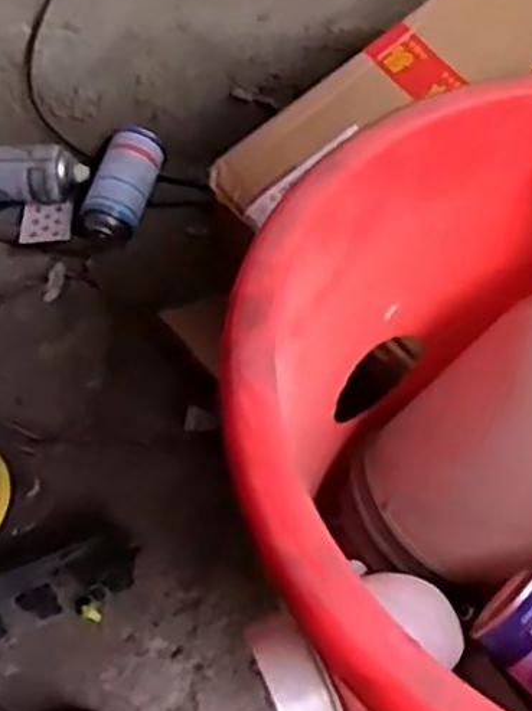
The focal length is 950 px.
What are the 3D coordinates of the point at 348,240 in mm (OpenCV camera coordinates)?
(42, -60, 490)

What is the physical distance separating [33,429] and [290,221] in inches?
25.54

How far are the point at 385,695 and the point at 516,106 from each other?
1.005 feet

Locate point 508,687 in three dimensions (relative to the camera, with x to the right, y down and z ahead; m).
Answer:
(0.138, 0.189, 0.552)

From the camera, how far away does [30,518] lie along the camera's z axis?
92.4 cm

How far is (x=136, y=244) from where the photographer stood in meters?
1.10

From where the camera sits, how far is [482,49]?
33.39 inches

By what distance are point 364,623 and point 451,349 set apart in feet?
1.07

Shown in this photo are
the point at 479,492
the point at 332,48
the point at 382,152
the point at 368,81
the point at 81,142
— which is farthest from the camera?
the point at 81,142

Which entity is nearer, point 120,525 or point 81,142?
point 120,525

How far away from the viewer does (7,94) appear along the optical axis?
42.91 inches

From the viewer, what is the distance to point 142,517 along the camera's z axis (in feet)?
3.02

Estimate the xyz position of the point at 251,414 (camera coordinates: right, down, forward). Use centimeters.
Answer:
(-0.6, 2.3, 37.2)

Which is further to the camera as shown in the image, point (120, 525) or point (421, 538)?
point (120, 525)

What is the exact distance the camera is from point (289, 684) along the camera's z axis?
0.51 metres

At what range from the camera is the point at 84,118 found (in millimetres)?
1127

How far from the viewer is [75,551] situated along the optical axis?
0.86 meters

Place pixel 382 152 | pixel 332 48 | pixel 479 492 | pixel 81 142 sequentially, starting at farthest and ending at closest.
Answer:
pixel 81 142 → pixel 332 48 → pixel 479 492 → pixel 382 152

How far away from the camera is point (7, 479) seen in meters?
0.93

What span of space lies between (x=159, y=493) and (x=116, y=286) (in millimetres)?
275

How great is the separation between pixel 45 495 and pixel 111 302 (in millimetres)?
253

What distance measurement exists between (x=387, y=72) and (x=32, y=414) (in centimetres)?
50.9

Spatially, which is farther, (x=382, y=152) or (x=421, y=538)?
(x=421, y=538)
